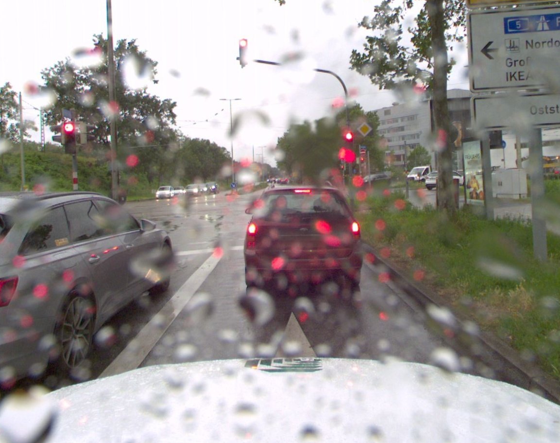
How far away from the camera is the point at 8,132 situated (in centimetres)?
4590

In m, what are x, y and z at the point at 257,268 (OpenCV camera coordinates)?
(-0.29, 0.59, 6.28)

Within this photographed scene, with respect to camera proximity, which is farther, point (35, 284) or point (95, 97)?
point (95, 97)

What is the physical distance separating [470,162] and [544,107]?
1.24 meters

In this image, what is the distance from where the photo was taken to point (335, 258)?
619cm

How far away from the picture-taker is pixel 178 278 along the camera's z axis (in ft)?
24.3

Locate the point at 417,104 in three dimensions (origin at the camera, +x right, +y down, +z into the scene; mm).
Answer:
(2079, -1743, 6989)

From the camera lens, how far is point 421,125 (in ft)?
23.2

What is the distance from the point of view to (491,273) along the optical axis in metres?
6.34

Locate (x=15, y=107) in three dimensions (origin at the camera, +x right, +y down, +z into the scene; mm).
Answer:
(-26094, -11163, 45627)

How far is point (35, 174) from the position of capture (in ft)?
164

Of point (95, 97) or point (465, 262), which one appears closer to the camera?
point (465, 262)

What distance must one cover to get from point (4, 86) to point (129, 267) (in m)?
49.3

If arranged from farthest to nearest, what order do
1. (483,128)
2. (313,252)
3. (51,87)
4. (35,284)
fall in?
1. (51,87)
2. (483,128)
3. (313,252)
4. (35,284)

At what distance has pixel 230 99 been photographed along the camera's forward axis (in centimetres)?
5010

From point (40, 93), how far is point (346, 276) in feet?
215

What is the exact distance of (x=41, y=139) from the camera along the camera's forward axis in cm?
6300

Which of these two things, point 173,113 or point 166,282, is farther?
point 173,113

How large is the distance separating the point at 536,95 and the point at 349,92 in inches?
406

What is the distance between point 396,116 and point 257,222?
2751 millimetres

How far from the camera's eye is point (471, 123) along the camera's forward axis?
6779 millimetres

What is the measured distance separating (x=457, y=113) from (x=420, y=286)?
2.62 metres

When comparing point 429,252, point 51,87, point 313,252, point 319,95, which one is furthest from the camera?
point 51,87
